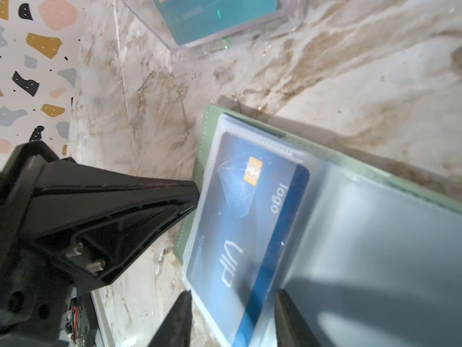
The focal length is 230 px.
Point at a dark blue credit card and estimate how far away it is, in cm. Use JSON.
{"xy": [256, 183], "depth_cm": 9.7}
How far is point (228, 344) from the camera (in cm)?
10.5
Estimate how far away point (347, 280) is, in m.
0.078
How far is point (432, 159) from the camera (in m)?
0.069
